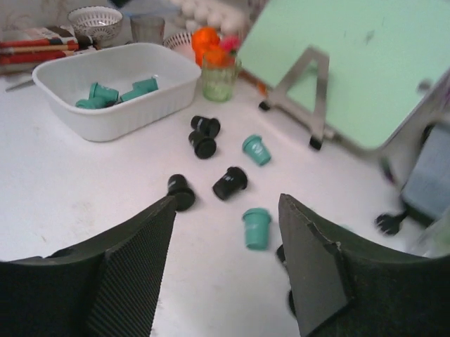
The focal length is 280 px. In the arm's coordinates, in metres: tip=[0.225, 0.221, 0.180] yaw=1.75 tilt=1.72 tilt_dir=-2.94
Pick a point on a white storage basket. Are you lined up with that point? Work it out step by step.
White storage basket: pixel (66, 78)
Going straight down, the gripper lands at: (193, 321)
Error right in the image ≈ -0.248 m
Error up in the image ≈ 0.338 m
Image right, in the arm's axes = (cos(yaw), sin(yaw)) = (cos(1.75), sin(1.75)) = (-0.178, 0.984)
Image up, in the arm's axes = (-sin(yaw), cos(yaw)) = (-0.984, -0.178)
Move = error right × image right + error up × image up = -0.248 × (-0.178, 0.984) + 0.338 × (-0.984, -0.178) = (-0.288, -0.304) m
New position = tip + move = (0.225, 0.221) + (-0.288, -0.304) = (-0.063, -0.083) m
Length of the move = √((-0.288)² + (-0.304)²) = 0.419 m
Lined up (within 0.02 m)? 0.419 ≥ 0.02, so no
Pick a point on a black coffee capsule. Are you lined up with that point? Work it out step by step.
Black coffee capsule: pixel (235, 180)
Going straight down, the gripper lands at: (193, 321)
Error right in the image ≈ 0.037 m
Error up in the image ≈ 0.163 m
Image right, in the arm's axes = (cos(yaw), sin(yaw)) = (cos(1.75), sin(1.75)) = (-0.178, 0.984)
Image up, in the arm's axes = (-sin(yaw), cos(yaw)) = (-0.984, -0.178)
Move = error right × image right + error up × image up = 0.037 × (-0.178, 0.984) + 0.163 × (-0.984, -0.178) = (-0.167, 0.007) m
New position = tip + move = (0.225, 0.221) + (-0.167, 0.007) = (0.058, 0.228) m
Length of the move = √((-0.167)² + 0.007²) = 0.167 m
Lined up (within 0.02 m)? 0.167 ≥ 0.02, so no
